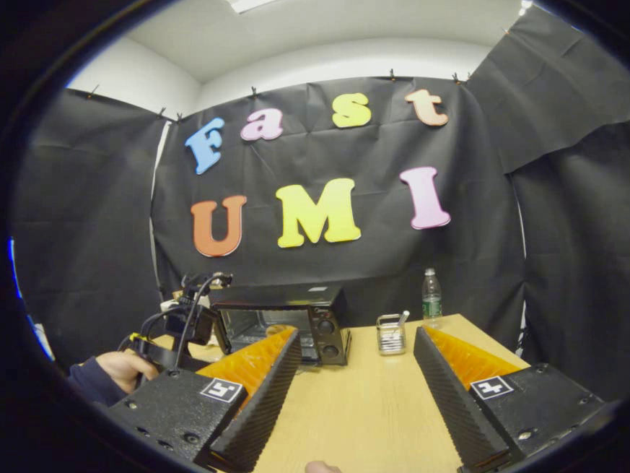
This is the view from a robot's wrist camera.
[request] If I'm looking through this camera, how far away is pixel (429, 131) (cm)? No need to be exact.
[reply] 89
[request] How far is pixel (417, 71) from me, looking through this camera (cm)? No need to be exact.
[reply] 94
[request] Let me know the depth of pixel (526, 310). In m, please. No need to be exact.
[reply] 0.66
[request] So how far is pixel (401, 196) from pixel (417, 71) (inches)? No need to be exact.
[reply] 38
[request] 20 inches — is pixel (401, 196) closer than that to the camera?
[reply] No
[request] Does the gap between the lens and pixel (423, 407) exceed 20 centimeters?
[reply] Yes
